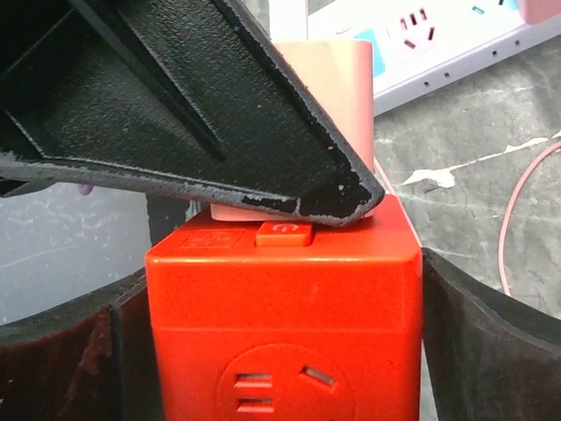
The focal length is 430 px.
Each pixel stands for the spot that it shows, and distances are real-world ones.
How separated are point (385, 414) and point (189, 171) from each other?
2.66 inches

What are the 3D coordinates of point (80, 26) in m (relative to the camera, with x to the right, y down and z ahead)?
(-0.042, -0.039, 0.094)

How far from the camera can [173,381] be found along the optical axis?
98 mm

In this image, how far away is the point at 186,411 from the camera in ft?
0.33

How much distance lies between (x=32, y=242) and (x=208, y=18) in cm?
48.6

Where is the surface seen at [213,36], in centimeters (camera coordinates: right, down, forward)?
(-1.3, -3.5, 8.9)

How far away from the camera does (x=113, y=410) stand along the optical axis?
94 millimetres

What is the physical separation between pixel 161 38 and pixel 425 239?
21.8cm

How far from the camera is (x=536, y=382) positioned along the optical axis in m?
0.06

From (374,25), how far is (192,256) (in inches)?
9.10

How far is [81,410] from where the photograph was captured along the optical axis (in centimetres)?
8.2

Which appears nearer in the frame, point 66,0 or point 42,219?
point 66,0

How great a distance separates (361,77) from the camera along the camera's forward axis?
9.9 centimetres

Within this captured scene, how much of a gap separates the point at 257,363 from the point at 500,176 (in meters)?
0.21

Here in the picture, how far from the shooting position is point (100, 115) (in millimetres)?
97

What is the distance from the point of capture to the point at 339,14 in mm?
282

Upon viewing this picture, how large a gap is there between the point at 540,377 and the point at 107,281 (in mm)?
414

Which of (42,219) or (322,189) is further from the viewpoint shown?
(42,219)

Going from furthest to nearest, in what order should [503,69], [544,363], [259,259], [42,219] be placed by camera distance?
[42,219] → [503,69] → [259,259] → [544,363]

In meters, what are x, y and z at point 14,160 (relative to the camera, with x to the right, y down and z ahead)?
(-0.056, -0.011, 0.096)

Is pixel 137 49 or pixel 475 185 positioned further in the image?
pixel 475 185

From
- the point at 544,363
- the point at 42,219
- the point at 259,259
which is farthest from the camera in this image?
the point at 42,219

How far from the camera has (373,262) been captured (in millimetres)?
84
